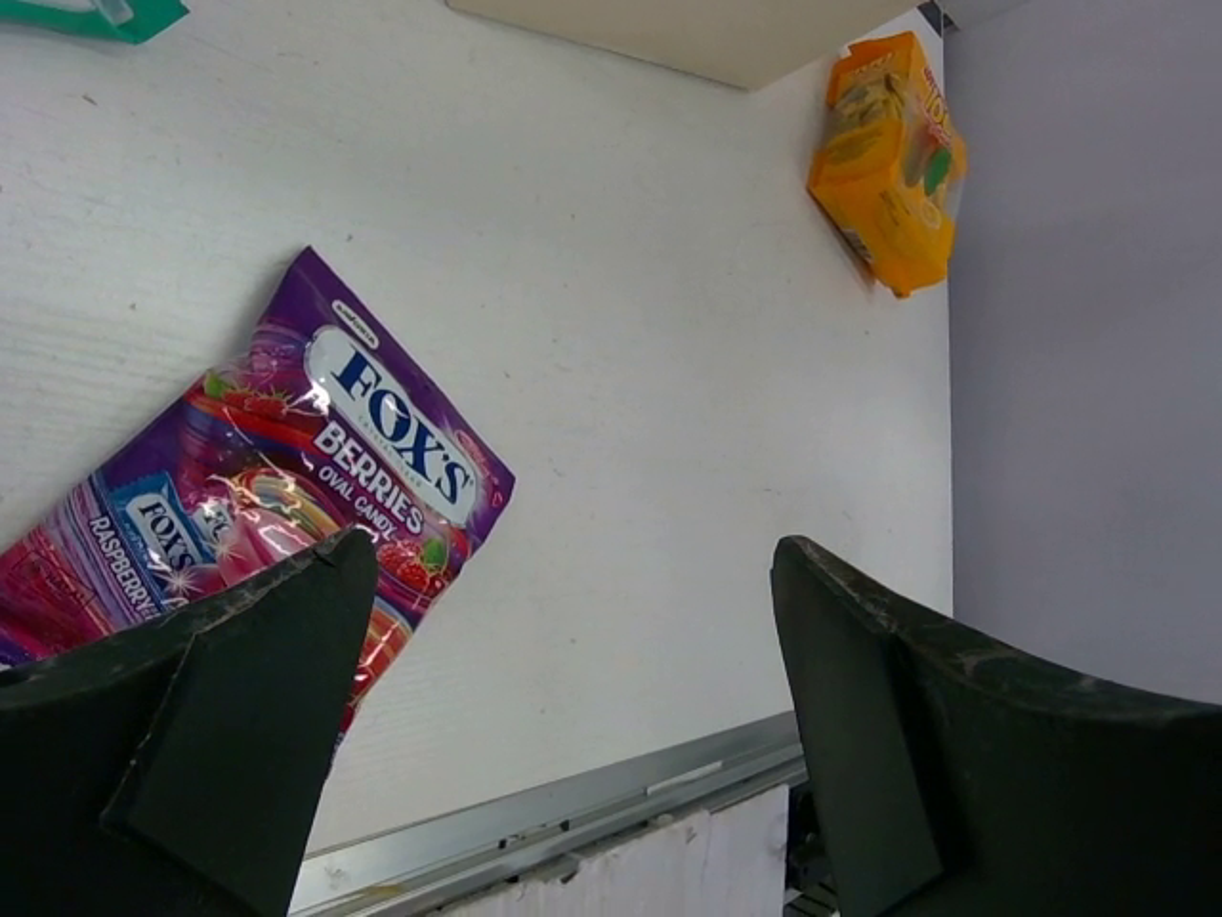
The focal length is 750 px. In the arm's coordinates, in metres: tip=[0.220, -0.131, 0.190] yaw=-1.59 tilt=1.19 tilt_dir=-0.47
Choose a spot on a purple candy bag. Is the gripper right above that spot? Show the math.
Purple candy bag: pixel (316, 434)
Going straight down, the gripper lands at: (265, 546)
Gap right in the image ~ 0.014 m
Gap up in the image ~ 0.038 m
Image right, in the arm's axes = (cos(yaw), sin(yaw)) = (cos(-1.59), sin(-1.59)) = (-0.019, -1.000)
Image up, in the arm's axes = (-sin(yaw), cos(yaw)) = (1.000, -0.019)
Move = gap right * image right + gap up * image up = 0.014 * (-0.019, -1.000) + 0.038 * (1.000, -0.019) = (0.038, -0.015) m
Target = tip + move = (0.220, -0.131) + (0.038, -0.015) = (0.258, -0.146) m
Distance to move = sqrt(0.038**2 + (-0.015)**2) = 0.041 m
Lined up (within 0.02 m)? 0.041 >= 0.02, so no
